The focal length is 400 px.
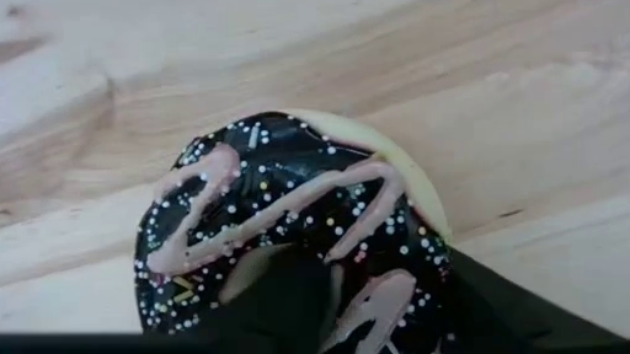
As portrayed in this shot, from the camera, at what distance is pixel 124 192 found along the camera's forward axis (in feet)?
0.405

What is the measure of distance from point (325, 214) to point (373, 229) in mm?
11

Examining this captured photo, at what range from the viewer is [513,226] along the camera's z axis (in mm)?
112

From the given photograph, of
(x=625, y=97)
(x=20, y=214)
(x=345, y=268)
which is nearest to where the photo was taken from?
(x=345, y=268)

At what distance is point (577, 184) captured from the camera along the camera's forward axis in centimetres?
10.9

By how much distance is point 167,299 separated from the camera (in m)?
0.091

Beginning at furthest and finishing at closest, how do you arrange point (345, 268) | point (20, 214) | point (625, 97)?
1. point (20, 214)
2. point (625, 97)
3. point (345, 268)

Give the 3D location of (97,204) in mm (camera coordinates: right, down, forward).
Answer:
(-66, 9, 125)

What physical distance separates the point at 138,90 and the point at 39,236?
0.056 meters

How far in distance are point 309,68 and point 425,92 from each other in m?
0.034

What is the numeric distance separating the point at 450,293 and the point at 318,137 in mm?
44

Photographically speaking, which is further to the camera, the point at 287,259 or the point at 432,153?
the point at 432,153

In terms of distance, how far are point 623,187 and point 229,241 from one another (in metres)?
0.109

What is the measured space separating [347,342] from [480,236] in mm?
54

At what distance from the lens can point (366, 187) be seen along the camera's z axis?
0.275ft

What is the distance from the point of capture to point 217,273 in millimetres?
88

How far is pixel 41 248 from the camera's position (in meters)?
0.127

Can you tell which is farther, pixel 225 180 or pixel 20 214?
pixel 20 214

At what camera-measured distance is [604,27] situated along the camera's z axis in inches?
4.20

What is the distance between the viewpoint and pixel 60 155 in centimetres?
12.5

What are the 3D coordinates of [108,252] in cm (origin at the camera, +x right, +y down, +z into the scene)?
(-6.3, 2.3, 12.5)

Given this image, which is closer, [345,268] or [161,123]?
[345,268]

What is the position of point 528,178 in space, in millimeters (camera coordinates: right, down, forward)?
(61, 1, 111)
